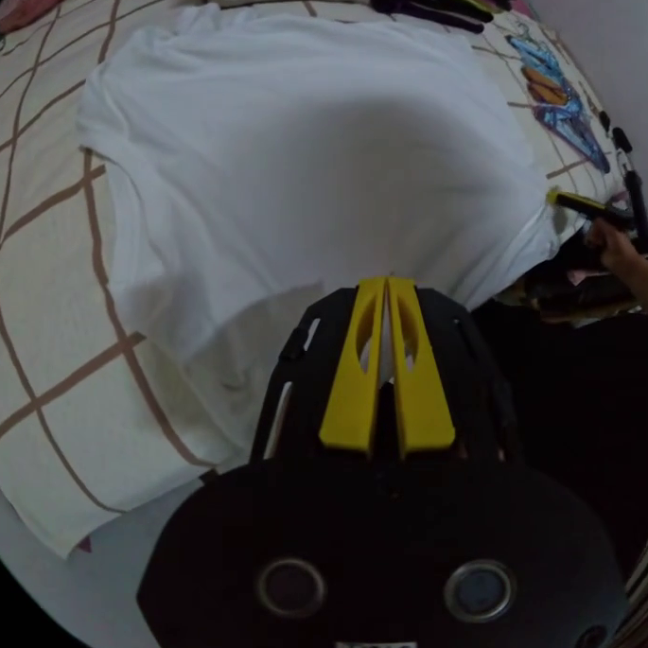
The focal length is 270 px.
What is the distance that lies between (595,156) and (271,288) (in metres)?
1.045

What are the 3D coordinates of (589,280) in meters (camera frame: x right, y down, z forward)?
(0.809, -0.104, 0.539)

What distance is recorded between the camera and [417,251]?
11.84 inches

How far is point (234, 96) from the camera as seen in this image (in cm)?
24.0

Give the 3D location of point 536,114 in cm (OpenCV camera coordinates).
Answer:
(51.5, -51.7, 37.9)

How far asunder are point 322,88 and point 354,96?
46 millimetres

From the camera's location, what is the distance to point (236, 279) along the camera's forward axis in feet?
0.843

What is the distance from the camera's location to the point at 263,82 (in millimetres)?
245

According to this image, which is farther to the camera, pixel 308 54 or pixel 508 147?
pixel 508 147

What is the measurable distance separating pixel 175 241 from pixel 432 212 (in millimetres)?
305

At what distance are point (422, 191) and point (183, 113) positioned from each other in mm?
318

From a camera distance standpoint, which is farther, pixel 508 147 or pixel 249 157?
pixel 508 147

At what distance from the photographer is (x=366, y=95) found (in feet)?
0.905

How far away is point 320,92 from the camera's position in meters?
0.262

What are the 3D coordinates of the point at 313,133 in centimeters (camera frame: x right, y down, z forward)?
(-2.1, -22.1, 26.4)

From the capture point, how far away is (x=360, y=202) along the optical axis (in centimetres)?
28.1

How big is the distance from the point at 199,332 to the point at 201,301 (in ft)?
0.099

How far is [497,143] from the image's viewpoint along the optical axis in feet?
1.100

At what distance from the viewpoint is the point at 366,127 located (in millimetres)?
278

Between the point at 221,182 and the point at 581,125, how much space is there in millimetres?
1016
